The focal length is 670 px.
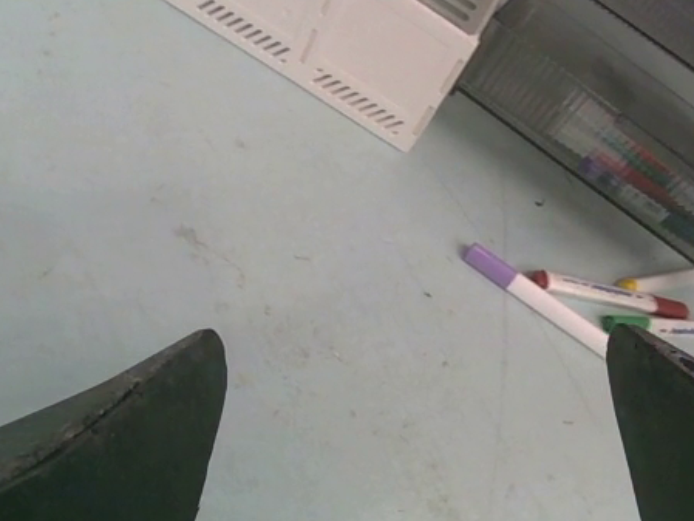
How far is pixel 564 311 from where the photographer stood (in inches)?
14.78

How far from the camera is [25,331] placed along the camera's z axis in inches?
10.66

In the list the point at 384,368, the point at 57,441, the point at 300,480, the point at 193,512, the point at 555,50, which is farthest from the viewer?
the point at 555,50

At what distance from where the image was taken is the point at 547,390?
0.350 m

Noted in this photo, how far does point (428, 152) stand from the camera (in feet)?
1.404

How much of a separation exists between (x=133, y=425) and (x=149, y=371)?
13 mm

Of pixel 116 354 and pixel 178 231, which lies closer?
pixel 116 354

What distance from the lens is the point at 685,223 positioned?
1.195 feet

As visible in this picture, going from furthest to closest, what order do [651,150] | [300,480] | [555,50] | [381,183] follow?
[555,50]
[381,183]
[651,150]
[300,480]

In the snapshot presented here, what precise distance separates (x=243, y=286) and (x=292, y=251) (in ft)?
0.116

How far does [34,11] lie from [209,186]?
136mm

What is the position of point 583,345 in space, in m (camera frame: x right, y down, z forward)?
(0.140, 0.050, 0.379)

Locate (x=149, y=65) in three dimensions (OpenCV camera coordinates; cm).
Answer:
(-10.7, -10.7, 37.8)

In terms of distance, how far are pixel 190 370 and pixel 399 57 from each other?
284mm

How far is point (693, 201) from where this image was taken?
0.353m

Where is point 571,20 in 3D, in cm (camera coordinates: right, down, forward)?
(14.5, -15.5, 41.6)

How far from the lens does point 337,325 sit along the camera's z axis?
325mm

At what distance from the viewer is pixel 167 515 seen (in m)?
0.121

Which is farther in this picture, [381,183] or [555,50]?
[555,50]

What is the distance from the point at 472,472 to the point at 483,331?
0.267ft

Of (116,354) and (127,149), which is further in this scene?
(127,149)

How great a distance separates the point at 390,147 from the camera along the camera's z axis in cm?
41.6

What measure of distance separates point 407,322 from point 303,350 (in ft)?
0.199
